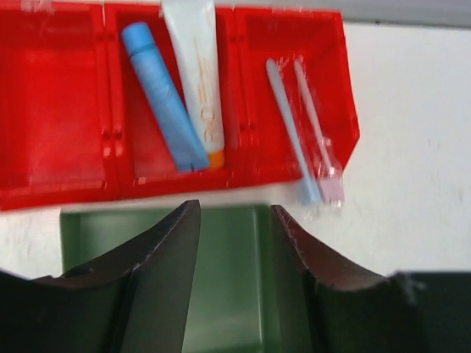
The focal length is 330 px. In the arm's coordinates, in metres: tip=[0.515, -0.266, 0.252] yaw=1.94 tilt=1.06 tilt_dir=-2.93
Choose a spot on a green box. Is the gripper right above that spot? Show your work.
Green box: pixel (95, 236)
Spot straight below the gripper: (186, 218)
Error right in the image ~ -0.093 m
Error up in the image ~ -0.021 m
Image right, in the arm's axes = (cos(yaw), sin(yaw)) = (cos(1.94), sin(1.94)) = (-0.361, 0.933)
Image up, in the arm's axes = (-sin(yaw), cos(yaw)) = (-0.933, -0.361)
Move = error right * image right + error up * image up = -0.093 * (-0.361, 0.933) + (-0.021) * (-0.933, -0.361) = (0.053, -0.079) m
New position = tip + move = (0.515, -0.266) + (0.053, -0.079) = (0.568, -0.345) m
Length of the move = sqrt(0.053**2 + (-0.079)**2) = 0.095 m
Lined up (within 0.02 m)? 0.095 >= 0.02, so no
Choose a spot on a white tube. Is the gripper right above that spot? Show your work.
White tube: pixel (197, 67)
Spot straight below the gripper: (186, 218)
Error right in the image ~ -0.001 m
Error up in the image ~ 0.143 m
Image right, in the arm's axes = (cos(yaw), sin(yaw)) = (cos(1.94), sin(1.94)) = (-0.361, 0.933)
Image up, in the arm's axes = (-sin(yaw), cos(yaw)) = (-0.933, -0.361)
Move = error right * image right + error up * image up = -0.001 * (-0.361, 0.933) + 0.143 * (-0.933, -0.361) = (-0.133, -0.053) m
New position = tip + move = (0.515, -0.266) + (-0.133, -0.053) = (0.382, -0.319) m
Length of the move = sqrt((-0.133)**2 + (-0.053)**2) = 0.143 m
Lined up (within 0.02 m)? 0.143 >= 0.02, so no
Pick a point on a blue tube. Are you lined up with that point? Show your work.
Blue tube: pixel (163, 96)
Spot straight below the gripper: (186, 218)
Error right in the image ~ -0.032 m
Error up in the image ~ 0.117 m
Image right, in the arm's axes = (cos(yaw), sin(yaw)) = (cos(1.94), sin(1.94)) = (-0.361, 0.933)
Image up, in the arm's axes = (-sin(yaw), cos(yaw)) = (-0.933, -0.361)
Move = error right * image right + error up * image up = -0.032 * (-0.361, 0.933) + 0.117 * (-0.933, -0.361) = (-0.098, -0.072) m
New position = tip + move = (0.515, -0.266) + (-0.098, -0.072) = (0.417, -0.338) m
Length of the move = sqrt((-0.098)**2 + (-0.072)**2) = 0.122 m
Lined up (within 0.02 m)? 0.122 >= 0.02, so no
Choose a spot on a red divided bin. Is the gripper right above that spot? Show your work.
Red divided bin: pixel (44, 109)
Spot straight below the gripper: (186, 218)
Error right in the image ~ -0.151 m
Error up in the image ~ 0.109 m
Image right, in the arm's axes = (cos(yaw), sin(yaw)) = (cos(1.94), sin(1.94)) = (-0.361, 0.933)
Image up, in the arm's axes = (-sin(yaw), cos(yaw)) = (-0.933, -0.361)
Move = error right * image right + error up * image up = -0.151 * (-0.361, 0.933) + 0.109 * (-0.933, -0.361) = (-0.047, -0.180) m
New position = tip + move = (0.515, -0.266) + (-0.047, -0.180) = (0.468, -0.446) m
Length of the move = sqrt((-0.047)**2 + (-0.180)**2) = 0.186 m
Lined up (within 0.02 m)? 0.186 >= 0.02, so no
